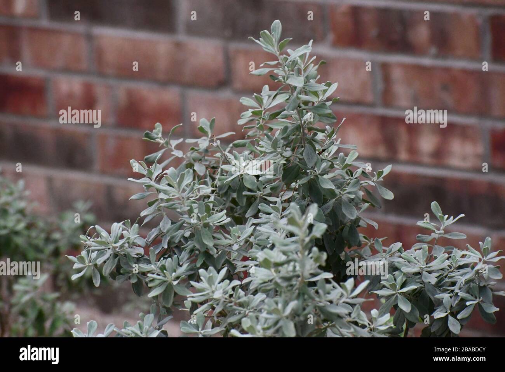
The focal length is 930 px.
> How long is the red brick at pixel (405, 30) physically? Reply in plain English.
Taking its longest dimension, the red brick at pixel (405, 30) measures about 0.19m.
